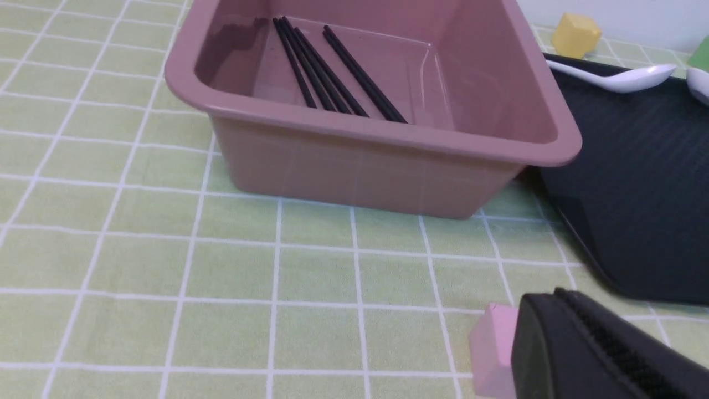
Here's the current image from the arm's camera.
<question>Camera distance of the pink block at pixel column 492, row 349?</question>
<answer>The camera is 24.4 cm from the pink block at pixel column 492, row 349.</answer>
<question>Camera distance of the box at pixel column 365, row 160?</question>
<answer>The camera is 28.1 cm from the box at pixel column 365, row 160.</answer>
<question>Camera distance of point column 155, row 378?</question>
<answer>The camera is 23.3 cm from point column 155, row 378.</answer>
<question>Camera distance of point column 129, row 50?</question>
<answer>The camera is 40.9 cm from point column 129, row 50.</answer>
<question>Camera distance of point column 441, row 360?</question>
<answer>The camera is 26.8 cm from point column 441, row 360.</answer>
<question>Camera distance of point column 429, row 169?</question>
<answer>The camera is 28.6 cm from point column 429, row 169.</answer>
